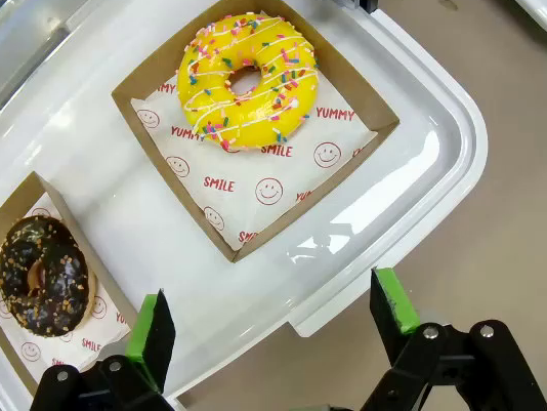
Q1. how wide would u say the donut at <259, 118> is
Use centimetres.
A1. The width of the donut at <259, 118> is 8.8 cm.

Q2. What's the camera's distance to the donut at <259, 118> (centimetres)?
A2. Along the camera's viewing axis, the donut at <259, 118> is 21.6 cm out.

